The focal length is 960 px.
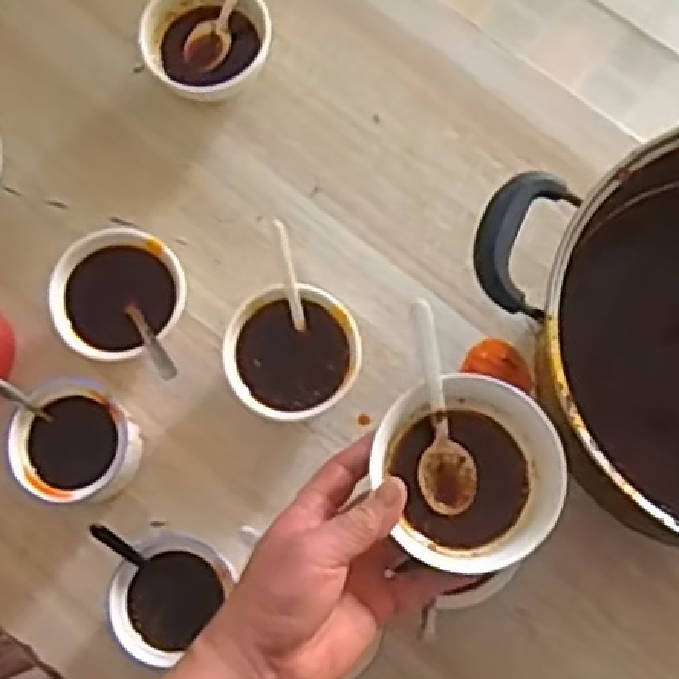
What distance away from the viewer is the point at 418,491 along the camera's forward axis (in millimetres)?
571

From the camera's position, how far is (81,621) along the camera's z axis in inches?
27.57

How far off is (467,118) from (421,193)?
7.2cm

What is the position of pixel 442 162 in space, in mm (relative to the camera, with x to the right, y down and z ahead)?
(83, -141, 767)

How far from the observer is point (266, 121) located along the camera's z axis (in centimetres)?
77.8

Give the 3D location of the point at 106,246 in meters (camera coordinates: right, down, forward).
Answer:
(-0.172, -0.068, 0.716)

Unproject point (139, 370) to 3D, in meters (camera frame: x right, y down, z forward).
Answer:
(-0.153, 0.025, 0.740)

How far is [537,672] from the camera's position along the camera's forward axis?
2.191 feet

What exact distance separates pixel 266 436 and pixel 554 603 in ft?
0.79

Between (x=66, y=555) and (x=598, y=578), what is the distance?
0.39 m

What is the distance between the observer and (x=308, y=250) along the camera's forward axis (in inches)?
29.51

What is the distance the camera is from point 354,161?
30.38 inches

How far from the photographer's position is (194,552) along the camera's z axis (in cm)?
65.6

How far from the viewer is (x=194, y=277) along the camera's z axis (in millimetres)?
748

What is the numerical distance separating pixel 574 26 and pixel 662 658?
46.69 inches

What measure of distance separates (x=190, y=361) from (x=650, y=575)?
0.37 m

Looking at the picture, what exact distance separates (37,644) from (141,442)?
6.43 inches

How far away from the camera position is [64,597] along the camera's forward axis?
2.312 feet
